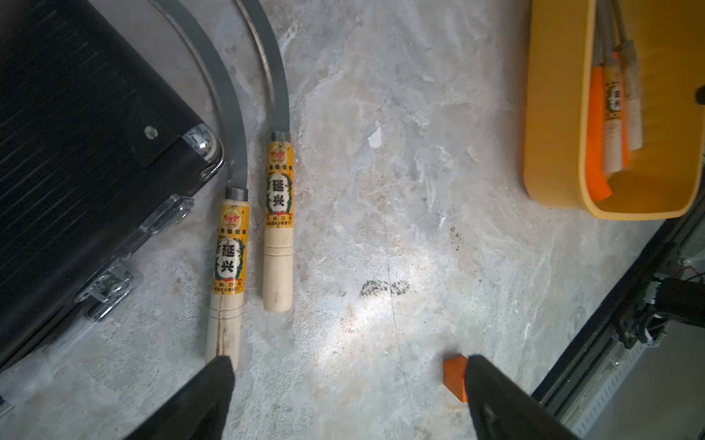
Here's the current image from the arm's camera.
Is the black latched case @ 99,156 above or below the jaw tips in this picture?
above
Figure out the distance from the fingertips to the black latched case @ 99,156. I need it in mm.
153 mm
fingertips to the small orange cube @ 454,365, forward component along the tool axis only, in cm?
12.3 cm
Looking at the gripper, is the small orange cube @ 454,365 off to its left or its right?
right
